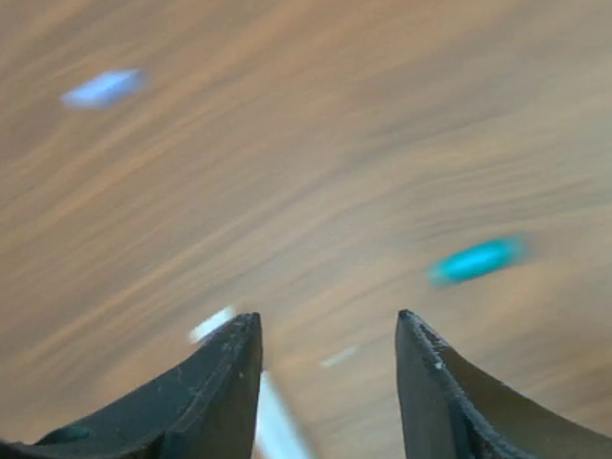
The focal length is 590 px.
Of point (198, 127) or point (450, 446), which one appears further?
point (198, 127)

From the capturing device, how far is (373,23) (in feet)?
0.92

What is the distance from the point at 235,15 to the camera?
12.53 inches

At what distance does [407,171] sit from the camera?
270 mm

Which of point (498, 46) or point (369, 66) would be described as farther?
point (369, 66)

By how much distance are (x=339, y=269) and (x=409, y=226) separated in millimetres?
42

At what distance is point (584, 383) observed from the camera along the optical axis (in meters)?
0.23

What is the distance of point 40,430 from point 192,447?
0.38 metres

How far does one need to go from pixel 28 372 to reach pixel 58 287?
0.07 metres

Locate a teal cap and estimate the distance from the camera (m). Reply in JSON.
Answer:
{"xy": [476, 260], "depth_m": 0.245}

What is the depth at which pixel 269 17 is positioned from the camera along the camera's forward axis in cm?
30.8

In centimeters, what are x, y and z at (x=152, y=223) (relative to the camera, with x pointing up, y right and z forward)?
(0.3, -9.0, 34.8)

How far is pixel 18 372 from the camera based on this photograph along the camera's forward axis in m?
0.41

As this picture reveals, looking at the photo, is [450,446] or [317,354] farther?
[317,354]

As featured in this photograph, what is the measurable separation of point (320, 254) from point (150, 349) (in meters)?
0.13

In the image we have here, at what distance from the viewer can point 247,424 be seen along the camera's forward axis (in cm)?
11.9

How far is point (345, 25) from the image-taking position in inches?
11.28

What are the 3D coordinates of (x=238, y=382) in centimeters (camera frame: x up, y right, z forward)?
(-2.8, -1.2, 10.8)
